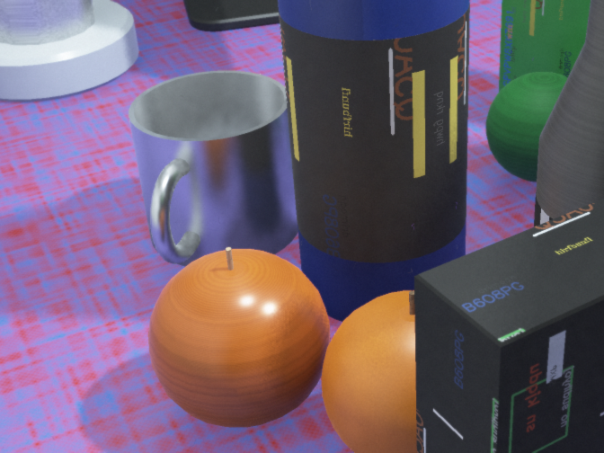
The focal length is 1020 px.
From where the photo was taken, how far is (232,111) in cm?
61.5

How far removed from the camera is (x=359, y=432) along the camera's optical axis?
1.326 feet

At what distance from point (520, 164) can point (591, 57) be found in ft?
0.818

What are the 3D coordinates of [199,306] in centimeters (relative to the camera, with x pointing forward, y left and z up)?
(42.8, 4.3, -3.3)

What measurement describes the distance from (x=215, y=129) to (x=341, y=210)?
162 mm

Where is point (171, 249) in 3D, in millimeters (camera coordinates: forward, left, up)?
(530, 67, -12)

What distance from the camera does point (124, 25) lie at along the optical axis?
80.7cm

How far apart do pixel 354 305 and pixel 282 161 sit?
0.096 m

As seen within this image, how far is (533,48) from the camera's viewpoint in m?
0.653

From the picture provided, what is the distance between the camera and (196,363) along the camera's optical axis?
423 millimetres

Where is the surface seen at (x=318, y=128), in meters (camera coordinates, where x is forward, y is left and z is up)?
(0.470, -0.008, 0.045)

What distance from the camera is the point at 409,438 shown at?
39.4 cm

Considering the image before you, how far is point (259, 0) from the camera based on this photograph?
906 millimetres

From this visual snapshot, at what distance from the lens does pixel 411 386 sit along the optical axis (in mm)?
391

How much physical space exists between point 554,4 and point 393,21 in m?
0.237

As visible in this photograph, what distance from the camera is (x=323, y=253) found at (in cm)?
50.9
